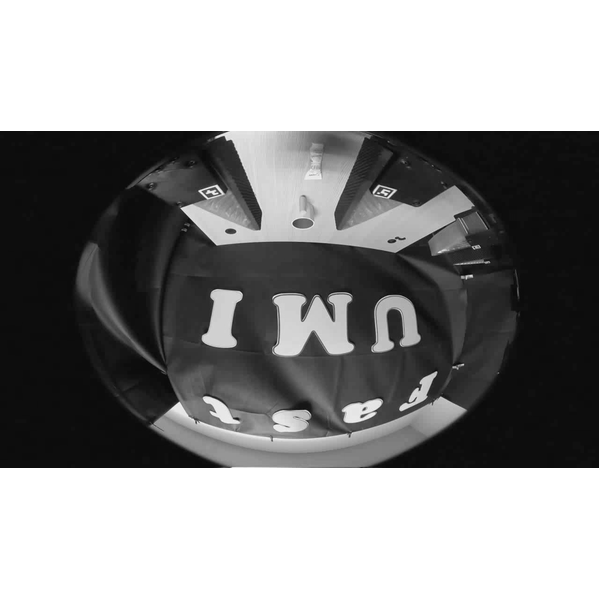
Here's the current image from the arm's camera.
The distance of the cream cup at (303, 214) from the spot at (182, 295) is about 714 mm.
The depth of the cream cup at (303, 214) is 413 mm.
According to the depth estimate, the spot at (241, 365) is 568 mm from the camera.
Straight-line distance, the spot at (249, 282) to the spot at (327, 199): 521 mm.
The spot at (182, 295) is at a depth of 613 mm.
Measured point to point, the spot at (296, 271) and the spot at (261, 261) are 184 mm apart.
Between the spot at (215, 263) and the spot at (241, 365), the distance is 579 mm.
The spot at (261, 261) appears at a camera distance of 708 mm.
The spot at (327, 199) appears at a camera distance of 414 mm.
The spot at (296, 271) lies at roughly 699 mm from the camera.
